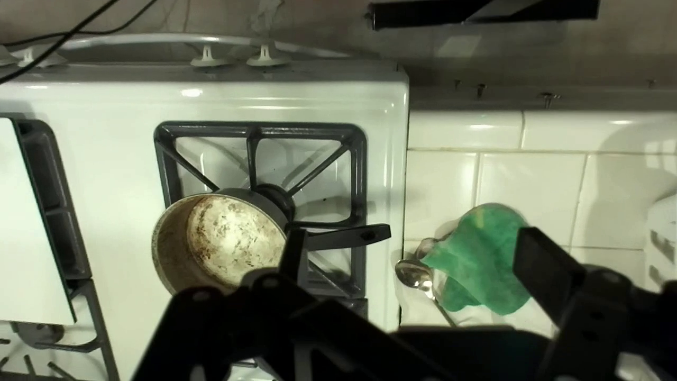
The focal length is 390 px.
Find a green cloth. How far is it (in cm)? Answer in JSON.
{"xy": [484, 259], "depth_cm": 46.3}
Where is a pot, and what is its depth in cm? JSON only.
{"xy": [227, 233], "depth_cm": 50.7}
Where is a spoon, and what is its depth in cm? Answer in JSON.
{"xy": [414, 274], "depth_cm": 49.0}
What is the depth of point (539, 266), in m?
0.14
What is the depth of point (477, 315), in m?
0.49
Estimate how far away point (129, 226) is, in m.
0.55
